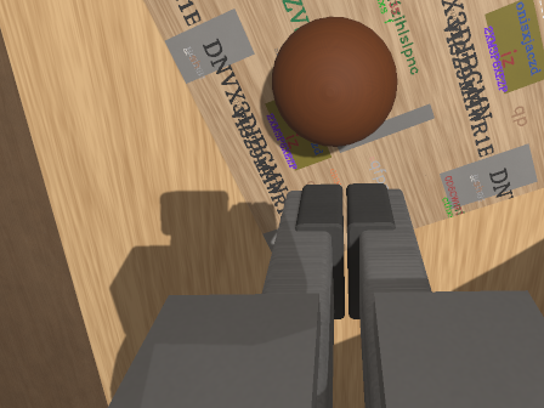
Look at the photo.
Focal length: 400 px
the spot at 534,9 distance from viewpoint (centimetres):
21.2
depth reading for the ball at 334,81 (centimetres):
18.8
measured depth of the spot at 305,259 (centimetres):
7.2
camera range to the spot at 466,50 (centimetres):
22.9
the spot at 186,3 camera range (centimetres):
25.8
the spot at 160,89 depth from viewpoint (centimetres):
28.7
